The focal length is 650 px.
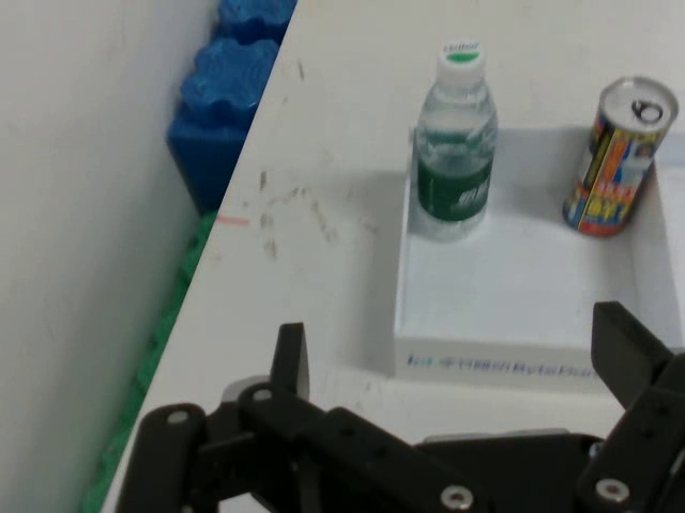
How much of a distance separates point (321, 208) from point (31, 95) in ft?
0.89

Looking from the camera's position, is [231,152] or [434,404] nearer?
[434,404]

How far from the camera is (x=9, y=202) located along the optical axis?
22.06 inches

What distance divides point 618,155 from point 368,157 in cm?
23.7

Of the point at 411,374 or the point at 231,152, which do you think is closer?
the point at 411,374

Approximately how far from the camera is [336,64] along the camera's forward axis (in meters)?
0.71

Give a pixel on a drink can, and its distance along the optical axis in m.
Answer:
[621,155], 0.474 m

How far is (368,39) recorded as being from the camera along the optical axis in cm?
73.2

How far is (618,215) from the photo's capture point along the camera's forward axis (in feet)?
1.74

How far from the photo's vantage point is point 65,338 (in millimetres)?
663

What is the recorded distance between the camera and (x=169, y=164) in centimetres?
82.0

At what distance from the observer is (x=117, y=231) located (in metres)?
0.72

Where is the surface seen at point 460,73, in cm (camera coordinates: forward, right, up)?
(42.5, 7.7, 12.0)

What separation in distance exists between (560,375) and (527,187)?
0.643ft

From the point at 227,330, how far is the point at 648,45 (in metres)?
0.53

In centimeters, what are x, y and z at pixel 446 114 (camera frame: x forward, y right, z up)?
(45.3, 7.2, 9.9)

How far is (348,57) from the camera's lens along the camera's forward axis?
0.72 meters

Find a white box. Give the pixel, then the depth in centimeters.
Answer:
(514,290), 53.8 centimeters

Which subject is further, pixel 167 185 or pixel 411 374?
pixel 167 185

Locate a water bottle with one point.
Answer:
[455,140]
